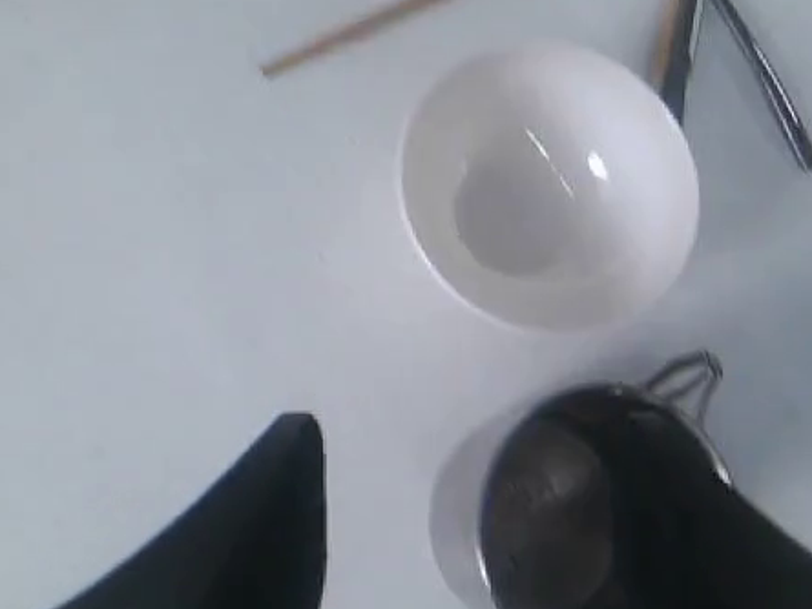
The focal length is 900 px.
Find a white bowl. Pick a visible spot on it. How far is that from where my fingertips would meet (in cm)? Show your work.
Where the fingertips would meet: pixel (471, 477), depth ≈ 12.0 cm
White bowl: pixel (553, 197), depth ≈ 35.9 cm
Ahead = object depth - fingertip depth = 35.9 - 12.0 = 23.9 cm
Right of the fingertips ≈ 3.6 cm
Down from the fingertips ≈ -4.8 cm
Straight-line distance = √(ahead² + right² + down²) = √(23.9² + 3.6² + (-4.8)²) = 24.6 cm
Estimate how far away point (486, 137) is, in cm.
35.4
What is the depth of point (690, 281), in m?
0.37
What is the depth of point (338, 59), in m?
0.36
